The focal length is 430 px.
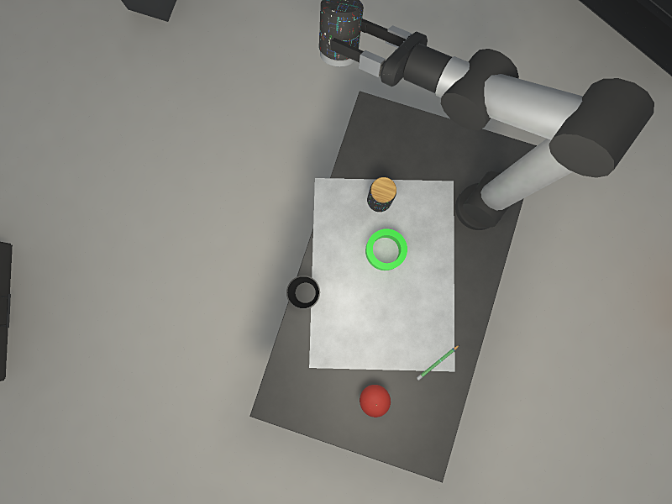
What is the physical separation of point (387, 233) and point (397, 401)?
1.487 feet

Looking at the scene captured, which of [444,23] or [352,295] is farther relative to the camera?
[444,23]

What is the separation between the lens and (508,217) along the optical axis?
3.961 ft

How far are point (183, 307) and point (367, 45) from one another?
140.0 cm

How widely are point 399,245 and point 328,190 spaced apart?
0.255 m

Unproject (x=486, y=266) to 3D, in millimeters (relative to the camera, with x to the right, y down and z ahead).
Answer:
(419, 41, 1193)

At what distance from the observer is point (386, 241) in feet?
3.943

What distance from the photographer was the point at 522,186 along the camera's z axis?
34.12 inches

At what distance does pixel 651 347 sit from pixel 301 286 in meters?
1.541

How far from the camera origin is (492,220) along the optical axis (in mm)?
1071

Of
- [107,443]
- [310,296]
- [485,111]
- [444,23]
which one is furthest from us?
[444,23]

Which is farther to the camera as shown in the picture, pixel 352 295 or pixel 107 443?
pixel 107 443

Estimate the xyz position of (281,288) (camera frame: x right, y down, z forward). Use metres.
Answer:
(-0.228, 0.154, 1.803)

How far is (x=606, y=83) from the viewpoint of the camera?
24.53 inches

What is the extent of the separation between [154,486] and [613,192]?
2.264 m

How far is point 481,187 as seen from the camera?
108.1 centimetres

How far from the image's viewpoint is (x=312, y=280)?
1128 mm

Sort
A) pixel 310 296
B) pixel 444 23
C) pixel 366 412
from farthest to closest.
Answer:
1. pixel 444 23
2. pixel 310 296
3. pixel 366 412

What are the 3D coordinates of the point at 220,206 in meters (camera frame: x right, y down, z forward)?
(-0.496, -0.197, 1.843)

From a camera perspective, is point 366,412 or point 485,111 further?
point 366,412

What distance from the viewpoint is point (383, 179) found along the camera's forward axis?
3.591 ft

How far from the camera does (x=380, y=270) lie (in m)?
1.189

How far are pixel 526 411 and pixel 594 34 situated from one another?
1.675m
